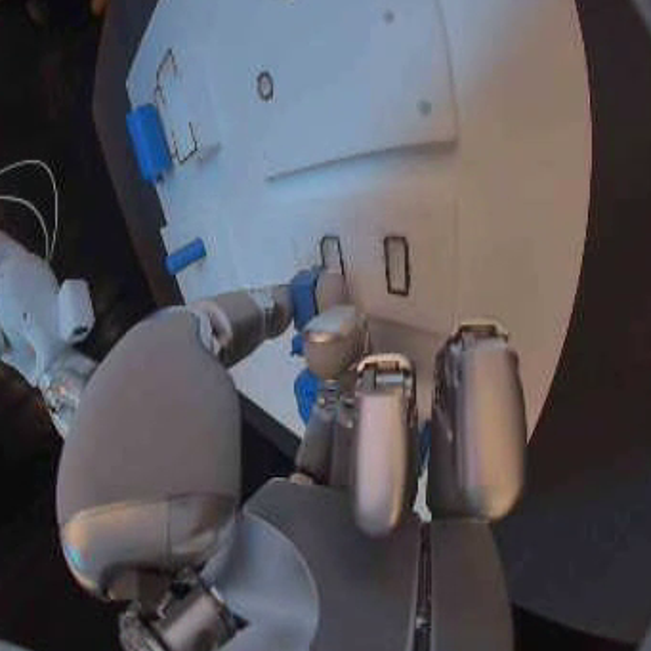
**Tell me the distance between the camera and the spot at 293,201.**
about 14.3 cm

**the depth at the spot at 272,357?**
about 25.3 cm

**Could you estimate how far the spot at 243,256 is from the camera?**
about 19.7 cm

